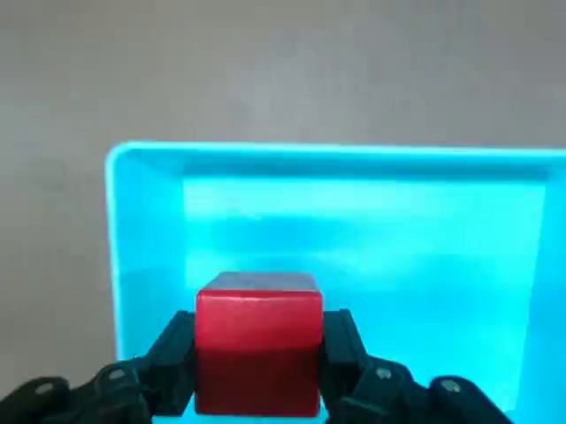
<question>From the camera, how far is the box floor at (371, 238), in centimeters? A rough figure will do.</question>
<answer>About 29 centimeters.</answer>
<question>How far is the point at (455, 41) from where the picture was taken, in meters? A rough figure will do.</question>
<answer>About 0.26 meters.</answer>
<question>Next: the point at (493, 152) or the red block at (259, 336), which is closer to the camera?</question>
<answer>The red block at (259, 336).</answer>
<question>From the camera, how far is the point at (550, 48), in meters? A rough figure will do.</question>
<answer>About 0.26 meters.</answer>
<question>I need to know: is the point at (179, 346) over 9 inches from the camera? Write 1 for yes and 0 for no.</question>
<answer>0</answer>
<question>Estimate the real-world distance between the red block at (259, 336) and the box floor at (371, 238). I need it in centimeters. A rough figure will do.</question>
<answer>About 19 centimeters.</answer>
